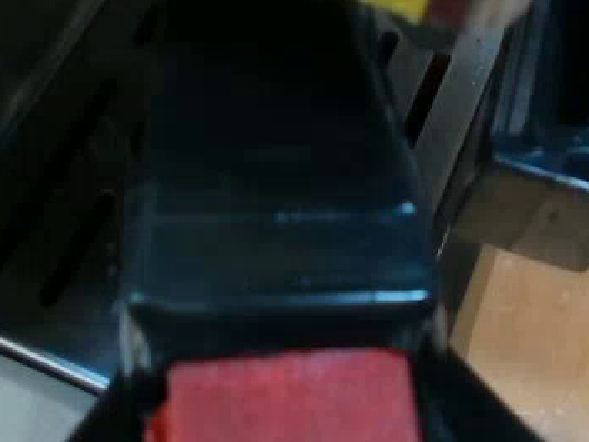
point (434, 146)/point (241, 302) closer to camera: point (241, 302)
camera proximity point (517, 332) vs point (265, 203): point (265, 203)
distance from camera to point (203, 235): 3.1 inches
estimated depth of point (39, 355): 9.0 inches
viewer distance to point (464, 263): 10.5 inches
